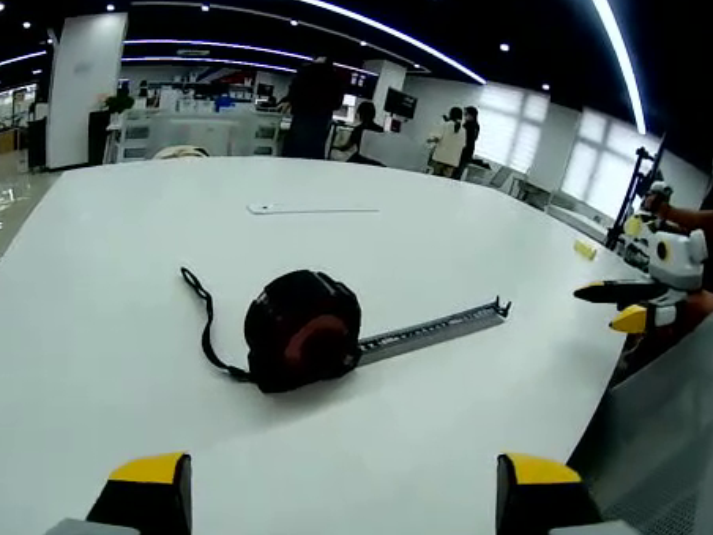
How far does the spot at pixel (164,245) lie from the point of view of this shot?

About 40cm.

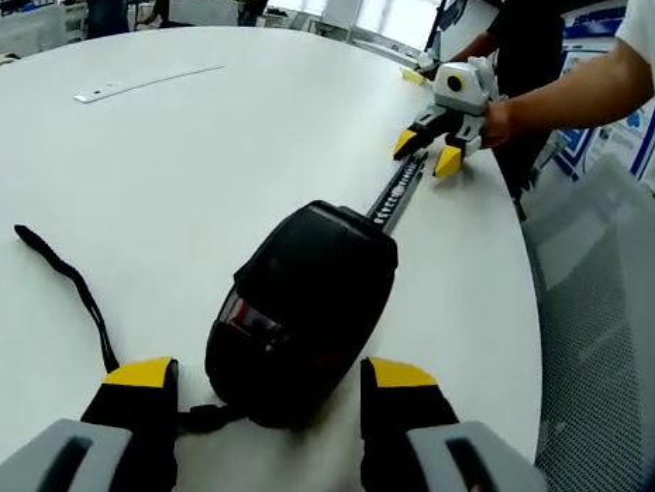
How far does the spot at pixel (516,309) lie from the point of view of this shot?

About 23cm.

